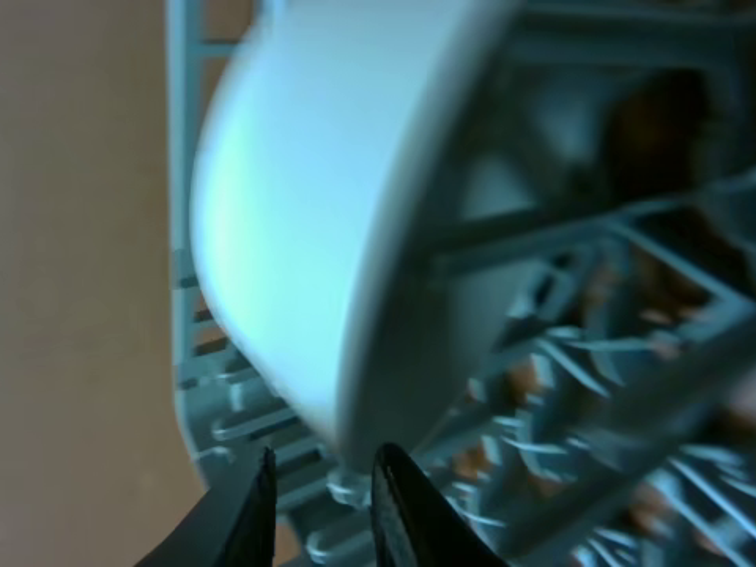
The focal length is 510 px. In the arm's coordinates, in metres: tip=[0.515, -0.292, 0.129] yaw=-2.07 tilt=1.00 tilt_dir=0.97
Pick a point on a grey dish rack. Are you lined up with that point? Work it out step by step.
Grey dish rack: pixel (578, 392)
Going straight down, the gripper lands at: (650, 324)
Gap right in the image: about -0.018 m
Gap up in the image: about -0.034 m
Image right, in the arm's axes = (cos(yaw), sin(yaw)) = (cos(-2.07), sin(-2.07)) = (-0.479, -0.878)
Image up, in the arm's axes = (-sin(yaw), cos(yaw)) = (0.878, -0.479)
Move = gap right * image right + gap up * image up = -0.018 * (-0.479, -0.878) + (-0.034) * (0.878, -0.479) = (-0.021, 0.032) m
New position = tip + move = (0.515, -0.292) + (-0.021, 0.032) = (0.494, -0.260) m
Distance to move = sqrt((-0.021)^2 + 0.032^2) = 0.038 m
Lined up (within 0.02 m)? 0.038 >= 0.02, so no
